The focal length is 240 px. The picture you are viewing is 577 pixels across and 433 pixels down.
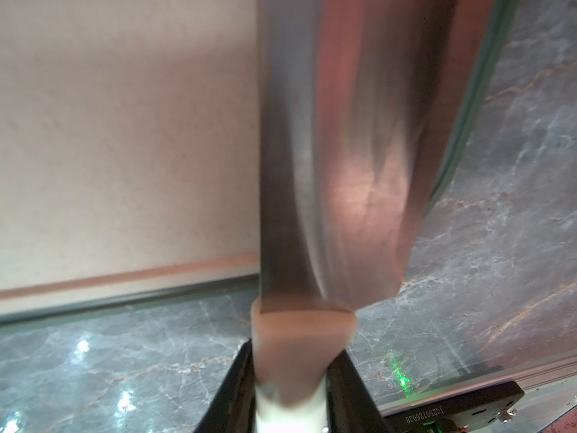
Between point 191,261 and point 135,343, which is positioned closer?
point 191,261

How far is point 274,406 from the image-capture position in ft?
0.213

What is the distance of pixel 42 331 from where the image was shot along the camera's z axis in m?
0.080

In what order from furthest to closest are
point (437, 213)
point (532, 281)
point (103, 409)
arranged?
point (532, 281), point (103, 409), point (437, 213)

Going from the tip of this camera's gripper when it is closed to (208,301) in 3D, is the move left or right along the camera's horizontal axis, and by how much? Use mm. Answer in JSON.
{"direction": "left", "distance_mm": 30}

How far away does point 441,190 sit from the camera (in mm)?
84

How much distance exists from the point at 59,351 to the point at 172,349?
36 millimetres

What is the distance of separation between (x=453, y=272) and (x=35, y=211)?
0.146 metres

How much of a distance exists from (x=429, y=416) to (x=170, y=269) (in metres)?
0.236

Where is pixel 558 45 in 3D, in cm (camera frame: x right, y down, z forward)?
(7.4, -4.4, 6.5)

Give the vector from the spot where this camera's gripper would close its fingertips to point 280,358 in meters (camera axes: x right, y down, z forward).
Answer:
(-0.004, -0.013, -0.028)

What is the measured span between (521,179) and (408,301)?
6.6 centimetres

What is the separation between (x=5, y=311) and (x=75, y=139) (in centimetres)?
5.0

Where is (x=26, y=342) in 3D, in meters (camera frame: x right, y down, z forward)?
(-0.086, 0.039, 0.081)

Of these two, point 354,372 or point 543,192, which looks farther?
point 543,192

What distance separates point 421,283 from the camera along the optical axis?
11.1 cm

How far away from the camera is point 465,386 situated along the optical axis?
202 mm

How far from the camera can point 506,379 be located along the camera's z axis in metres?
0.213

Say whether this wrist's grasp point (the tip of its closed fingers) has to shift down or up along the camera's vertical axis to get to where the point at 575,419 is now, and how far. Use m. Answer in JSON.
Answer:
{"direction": "down", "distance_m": 0.228}

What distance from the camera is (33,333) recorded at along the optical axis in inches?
3.13

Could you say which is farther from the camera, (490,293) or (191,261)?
(490,293)

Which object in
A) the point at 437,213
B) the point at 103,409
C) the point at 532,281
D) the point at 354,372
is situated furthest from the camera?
the point at 532,281

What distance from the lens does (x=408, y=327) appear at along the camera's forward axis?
5.12 inches

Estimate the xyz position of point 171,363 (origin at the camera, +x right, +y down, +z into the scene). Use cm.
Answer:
(-4.9, 5.8, 10.3)

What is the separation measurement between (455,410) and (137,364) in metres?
0.239

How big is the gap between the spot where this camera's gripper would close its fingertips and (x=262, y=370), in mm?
31

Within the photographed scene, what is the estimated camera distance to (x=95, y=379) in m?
0.098
